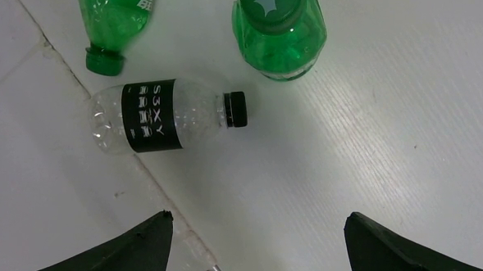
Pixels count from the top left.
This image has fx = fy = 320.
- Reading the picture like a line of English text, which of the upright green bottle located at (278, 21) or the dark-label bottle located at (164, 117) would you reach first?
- The dark-label bottle.
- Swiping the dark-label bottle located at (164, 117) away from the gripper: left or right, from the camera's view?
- Left.
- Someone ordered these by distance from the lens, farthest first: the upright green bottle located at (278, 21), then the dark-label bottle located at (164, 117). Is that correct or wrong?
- Wrong.
